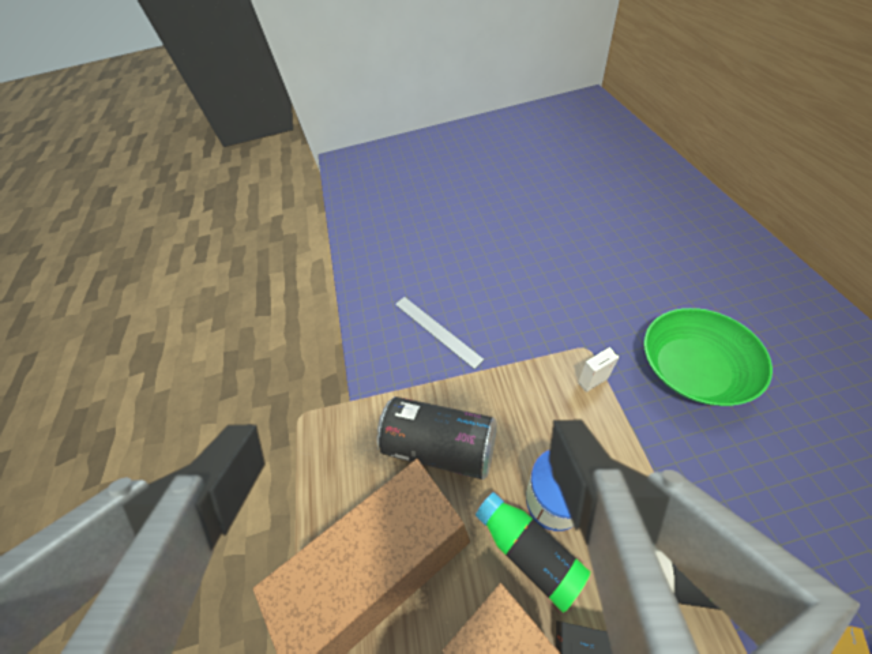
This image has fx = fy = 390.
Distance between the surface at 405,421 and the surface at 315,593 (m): 0.167
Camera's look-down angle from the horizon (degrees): 54
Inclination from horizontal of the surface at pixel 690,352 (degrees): 0
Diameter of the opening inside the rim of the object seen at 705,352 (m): 0.126
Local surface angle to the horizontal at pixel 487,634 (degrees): 0
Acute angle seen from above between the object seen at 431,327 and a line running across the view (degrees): 46
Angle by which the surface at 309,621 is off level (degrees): 0
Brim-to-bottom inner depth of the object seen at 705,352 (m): 0.032
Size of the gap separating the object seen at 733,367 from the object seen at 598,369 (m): 0.040
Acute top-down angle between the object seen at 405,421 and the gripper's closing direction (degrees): 16
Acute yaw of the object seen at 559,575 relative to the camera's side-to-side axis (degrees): 44
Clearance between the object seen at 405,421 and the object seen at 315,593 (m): 0.016
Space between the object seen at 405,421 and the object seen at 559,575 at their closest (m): 0.016
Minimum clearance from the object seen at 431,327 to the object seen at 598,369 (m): 0.120
